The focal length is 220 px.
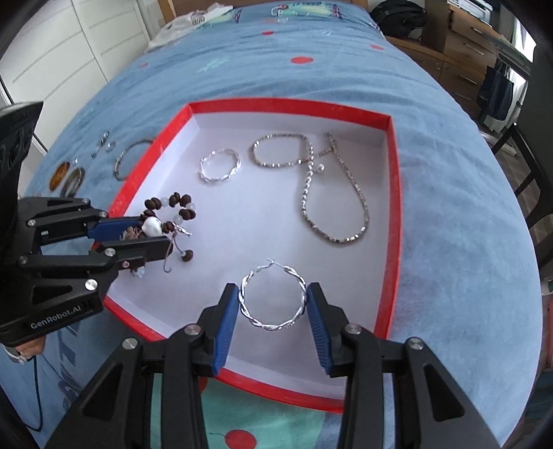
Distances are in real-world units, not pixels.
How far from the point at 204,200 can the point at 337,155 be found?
120mm

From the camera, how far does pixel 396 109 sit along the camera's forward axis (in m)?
0.206

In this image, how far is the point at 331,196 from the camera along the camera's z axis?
15.9cm

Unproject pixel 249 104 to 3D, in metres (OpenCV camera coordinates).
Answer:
(-0.025, -0.115, 0.183)

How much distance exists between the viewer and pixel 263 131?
205 millimetres

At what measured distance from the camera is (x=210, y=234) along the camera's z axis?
158 mm

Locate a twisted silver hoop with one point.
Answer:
(220, 166)

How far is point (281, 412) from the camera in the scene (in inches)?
3.48

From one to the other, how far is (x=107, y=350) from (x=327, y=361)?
0.180m

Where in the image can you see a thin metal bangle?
(126, 159)

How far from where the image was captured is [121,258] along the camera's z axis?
0.104 metres

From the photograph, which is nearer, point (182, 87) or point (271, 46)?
point (182, 87)

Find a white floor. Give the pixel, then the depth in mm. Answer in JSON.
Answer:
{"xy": [340, 268], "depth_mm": 132}

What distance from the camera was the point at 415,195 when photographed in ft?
0.477

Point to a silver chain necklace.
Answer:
(332,192)

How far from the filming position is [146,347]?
0.209ft

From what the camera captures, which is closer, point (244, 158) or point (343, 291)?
point (343, 291)

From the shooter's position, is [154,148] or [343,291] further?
[154,148]

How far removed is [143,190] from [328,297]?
178mm

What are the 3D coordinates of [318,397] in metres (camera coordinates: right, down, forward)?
(0.020, 0.081, 0.075)

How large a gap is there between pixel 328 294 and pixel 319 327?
0.139 feet
